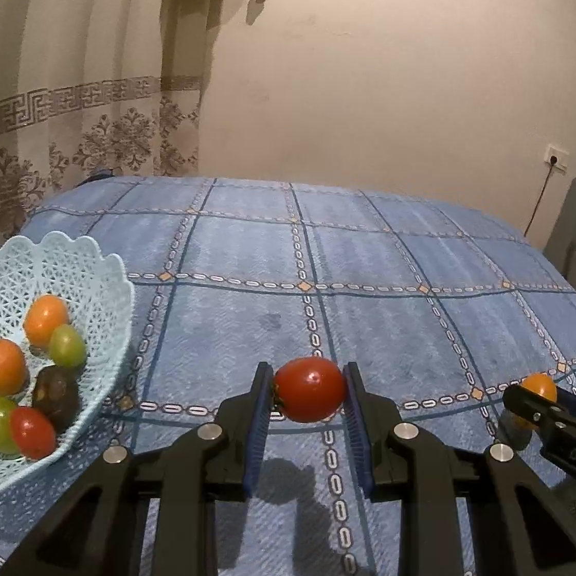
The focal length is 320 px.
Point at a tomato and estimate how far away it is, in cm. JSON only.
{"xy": [309, 387], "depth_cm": 10.7}
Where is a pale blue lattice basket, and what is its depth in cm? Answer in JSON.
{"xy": [75, 266], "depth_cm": 20.1}
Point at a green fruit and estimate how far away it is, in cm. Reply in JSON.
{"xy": [67, 347], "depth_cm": 16.0}
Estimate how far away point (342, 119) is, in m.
0.976
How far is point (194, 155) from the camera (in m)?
1.001
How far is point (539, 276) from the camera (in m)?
0.376
